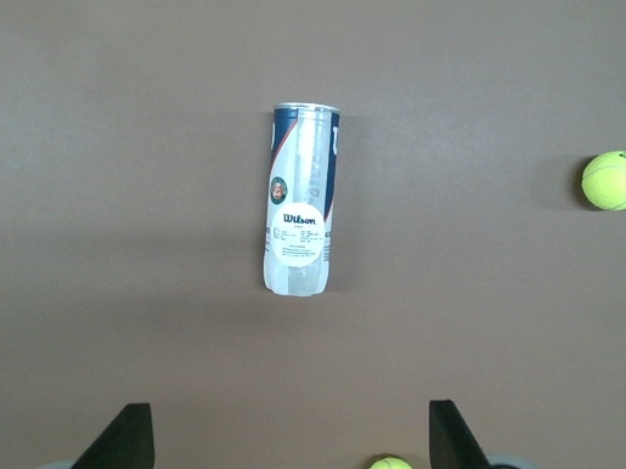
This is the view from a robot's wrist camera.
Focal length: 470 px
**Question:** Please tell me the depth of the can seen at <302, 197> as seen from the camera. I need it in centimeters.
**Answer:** 50.7 centimeters

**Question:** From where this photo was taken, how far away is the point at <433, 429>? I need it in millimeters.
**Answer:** 146 millimeters

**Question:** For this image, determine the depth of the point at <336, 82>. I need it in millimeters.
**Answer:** 558 millimeters

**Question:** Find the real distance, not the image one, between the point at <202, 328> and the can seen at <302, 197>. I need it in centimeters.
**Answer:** 22.9 centimeters

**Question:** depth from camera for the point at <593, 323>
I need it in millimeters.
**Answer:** 575 millimeters

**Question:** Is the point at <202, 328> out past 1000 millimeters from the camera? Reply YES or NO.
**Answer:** NO

